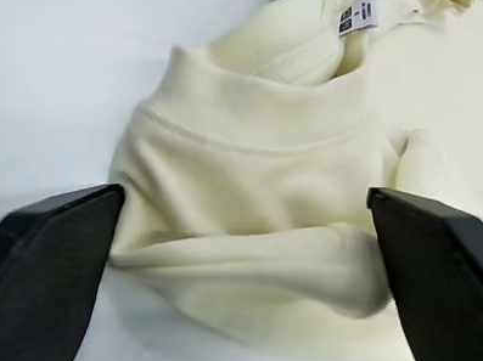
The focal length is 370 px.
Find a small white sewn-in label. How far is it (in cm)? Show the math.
Location: (361, 15)
Edge pixels: (340, 19), (376, 9)
Apparent span = √((376 − 340)² + (19 − 9)²) = 37 px
Actual span ≈ 1.5 cm
Distance from the camera = focal length × actual span ÷ apparent span = 370 × 1.5 ÷ 37 = 15.0 cm
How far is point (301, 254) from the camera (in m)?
0.090
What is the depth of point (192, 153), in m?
0.098
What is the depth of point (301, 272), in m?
0.088
